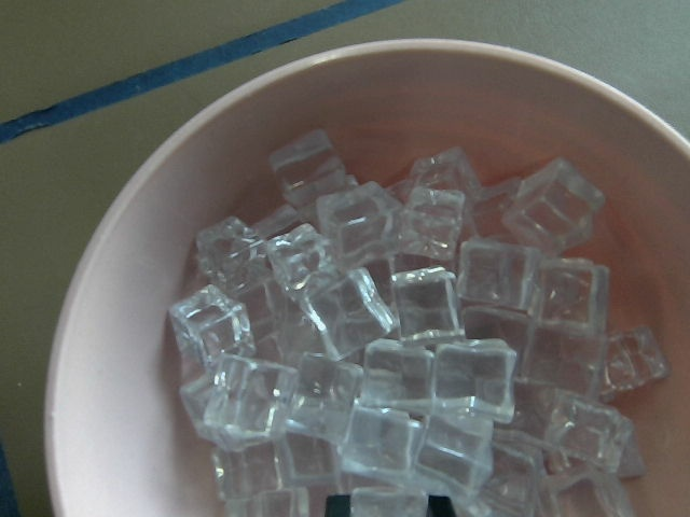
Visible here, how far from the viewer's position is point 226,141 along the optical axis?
0.489 feet

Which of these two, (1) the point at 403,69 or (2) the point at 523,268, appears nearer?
(1) the point at 403,69

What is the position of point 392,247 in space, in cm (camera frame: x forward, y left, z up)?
(17.2, -1.6, 0.3)

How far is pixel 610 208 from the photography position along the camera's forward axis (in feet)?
0.540

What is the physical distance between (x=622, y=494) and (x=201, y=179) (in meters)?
0.170

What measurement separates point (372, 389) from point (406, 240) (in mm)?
51

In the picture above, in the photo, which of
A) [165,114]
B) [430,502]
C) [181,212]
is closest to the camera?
[430,502]

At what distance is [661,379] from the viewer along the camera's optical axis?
16.7 cm

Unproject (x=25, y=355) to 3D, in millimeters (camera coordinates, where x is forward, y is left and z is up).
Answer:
(236, 152, -47)

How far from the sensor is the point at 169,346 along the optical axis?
18.1 cm

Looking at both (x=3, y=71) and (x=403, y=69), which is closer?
(x=403, y=69)

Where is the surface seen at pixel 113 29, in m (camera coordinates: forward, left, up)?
(0.246, 0.115, 0.113)

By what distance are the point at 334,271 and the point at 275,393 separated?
46mm

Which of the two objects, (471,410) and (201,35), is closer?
(471,410)

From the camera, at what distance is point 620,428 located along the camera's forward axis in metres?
0.164

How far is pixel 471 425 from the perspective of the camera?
6.33 inches

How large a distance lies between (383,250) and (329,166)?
0.035 metres

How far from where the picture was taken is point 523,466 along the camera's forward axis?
0.537ft

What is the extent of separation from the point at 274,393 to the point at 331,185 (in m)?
0.074

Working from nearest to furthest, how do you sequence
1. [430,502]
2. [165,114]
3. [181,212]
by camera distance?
1. [430,502]
2. [181,212]
3. [165,114]

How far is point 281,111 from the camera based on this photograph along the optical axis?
0.151 meters

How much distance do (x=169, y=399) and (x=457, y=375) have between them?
0.102m

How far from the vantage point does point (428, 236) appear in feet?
0.562
